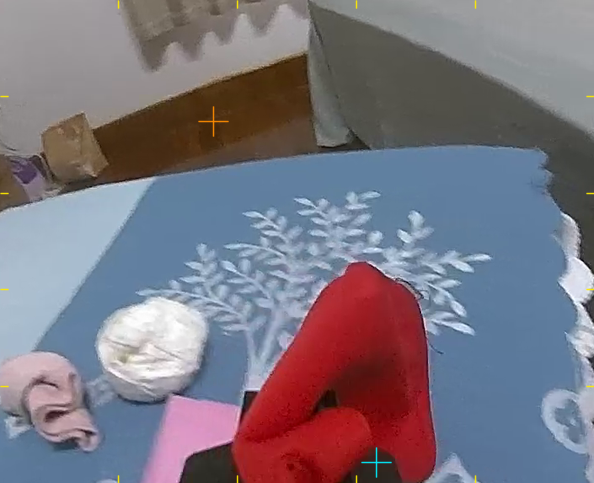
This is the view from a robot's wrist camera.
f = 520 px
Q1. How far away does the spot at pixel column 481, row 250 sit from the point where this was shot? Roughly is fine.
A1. I'd say 11 inches.

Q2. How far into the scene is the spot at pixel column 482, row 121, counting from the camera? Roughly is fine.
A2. 29 inches, roughly.

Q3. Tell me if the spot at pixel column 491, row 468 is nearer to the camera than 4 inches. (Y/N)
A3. N

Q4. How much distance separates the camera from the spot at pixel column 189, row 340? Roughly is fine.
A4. About 9 inches from the camera.

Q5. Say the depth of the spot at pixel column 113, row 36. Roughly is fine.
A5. Roughly 74 inches from the viewpoint.

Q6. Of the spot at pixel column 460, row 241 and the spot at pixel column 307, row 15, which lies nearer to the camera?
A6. Closer: the spot at pixel column 460, row 241

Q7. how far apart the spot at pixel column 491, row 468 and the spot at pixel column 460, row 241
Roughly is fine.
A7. Somewhere around 6 inches.

